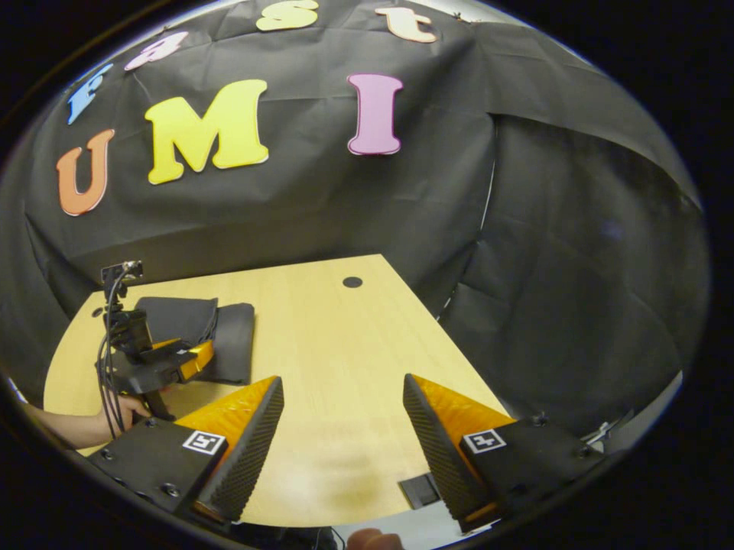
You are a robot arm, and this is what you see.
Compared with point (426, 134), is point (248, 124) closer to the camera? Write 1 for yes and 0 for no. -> 1
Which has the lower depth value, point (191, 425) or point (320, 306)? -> point (191, 425)
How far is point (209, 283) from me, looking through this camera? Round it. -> around 0.63 metres
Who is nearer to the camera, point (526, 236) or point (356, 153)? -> point (356, 153)
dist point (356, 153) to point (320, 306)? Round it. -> around 0.48 metres
